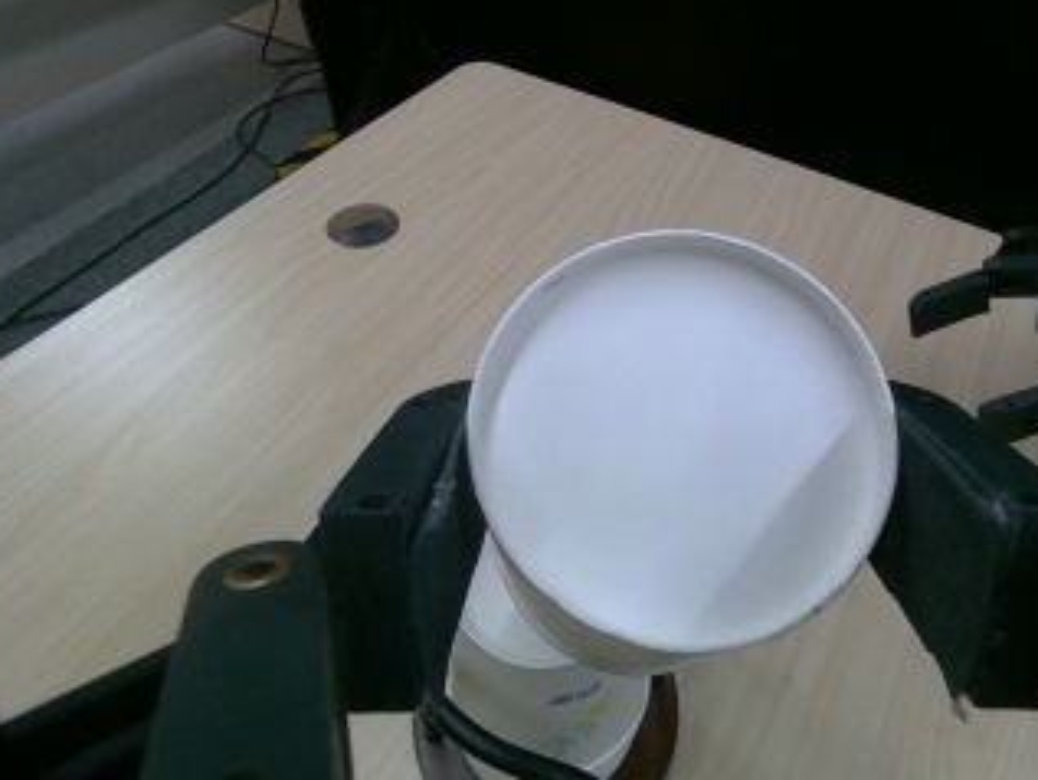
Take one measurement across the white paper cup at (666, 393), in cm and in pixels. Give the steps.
True size ≈ 5.0 cm
Edges: (616, 241), (750, 645)
Apparent size = sqrt((750 - 616)^2 + (645 - 241)^2) = 426 px
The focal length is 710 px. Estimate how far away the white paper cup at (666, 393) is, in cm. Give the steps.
Distance from the camera = focal length * true size / apparent size = 710 * 5.0 / 426 = 8.3 cm
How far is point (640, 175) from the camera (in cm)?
54.8
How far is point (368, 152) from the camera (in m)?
0.543
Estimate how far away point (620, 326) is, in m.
0.088
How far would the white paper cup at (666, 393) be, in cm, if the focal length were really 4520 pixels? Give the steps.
Distance from the camera = focal length * true size / apparent size = 4520 * 5.0 / 426 = 53.1 cm
